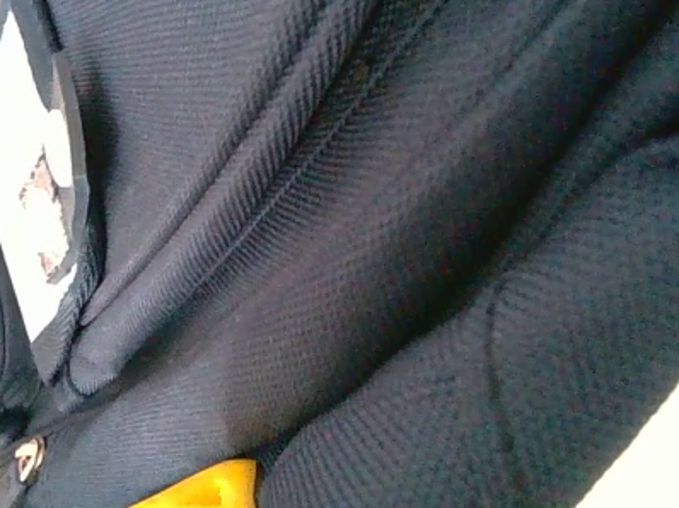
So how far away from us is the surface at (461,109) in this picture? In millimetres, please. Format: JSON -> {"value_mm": 68}
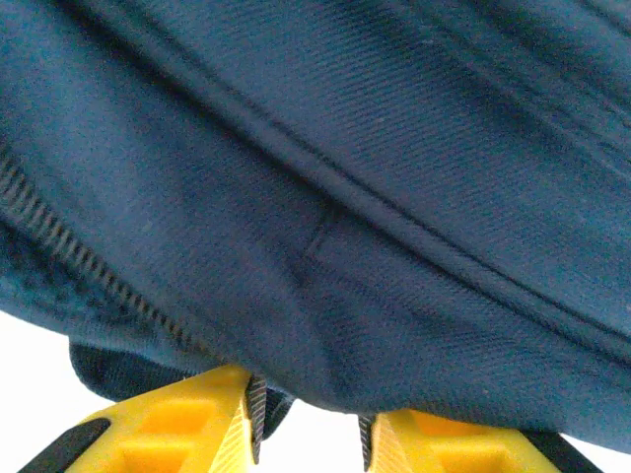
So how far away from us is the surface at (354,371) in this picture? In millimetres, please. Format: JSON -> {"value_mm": 61}
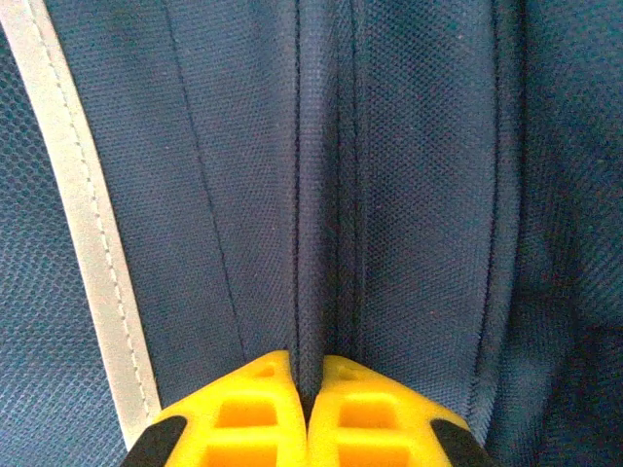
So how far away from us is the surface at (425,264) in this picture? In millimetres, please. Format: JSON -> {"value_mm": 93}
